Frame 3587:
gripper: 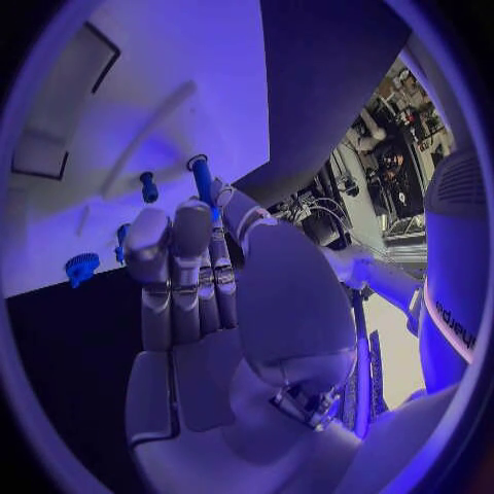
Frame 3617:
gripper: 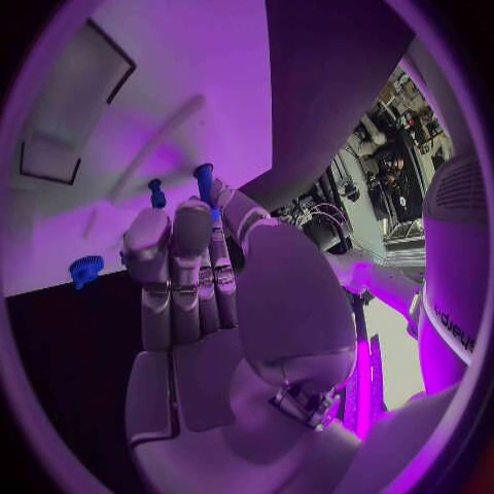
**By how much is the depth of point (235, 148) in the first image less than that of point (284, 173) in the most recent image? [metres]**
0.130

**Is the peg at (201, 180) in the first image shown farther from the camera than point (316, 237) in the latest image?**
Nope

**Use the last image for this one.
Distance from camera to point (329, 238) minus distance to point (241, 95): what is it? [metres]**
1.193

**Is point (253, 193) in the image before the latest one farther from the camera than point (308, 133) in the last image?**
Yep

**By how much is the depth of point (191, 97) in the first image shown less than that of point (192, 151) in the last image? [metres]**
0.038

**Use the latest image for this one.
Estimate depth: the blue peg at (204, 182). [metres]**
0.122

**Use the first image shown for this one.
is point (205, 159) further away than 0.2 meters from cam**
Nope

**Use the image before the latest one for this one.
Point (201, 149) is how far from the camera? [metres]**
0.118

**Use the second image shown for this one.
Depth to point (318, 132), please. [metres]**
0.175

